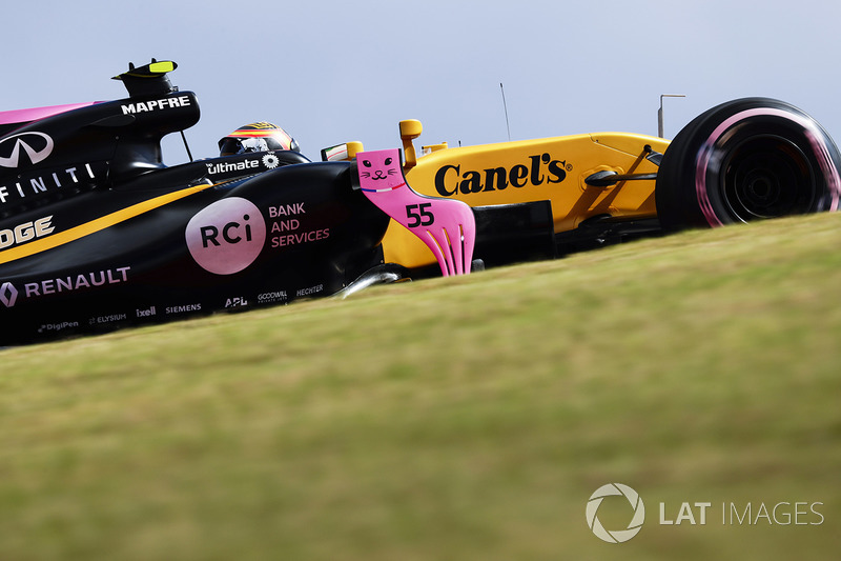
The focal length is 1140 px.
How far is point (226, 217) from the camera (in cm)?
417.0
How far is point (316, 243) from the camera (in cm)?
422.0
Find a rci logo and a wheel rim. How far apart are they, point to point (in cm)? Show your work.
Rci logo: pixel (226, 236), depth ≈ 416.2 cm
Wheel rim: pixel (767, 179), depth ≈ 420.1 cm
Gap across the image ≈ 199.5 cm
Depth gap = 420.1 - 416.2 = 3.9 cm
Distance = √(gap across the image² + depth gap²) = √(199.5² + 3.9²) = 199.5 cm
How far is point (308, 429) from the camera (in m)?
2.412
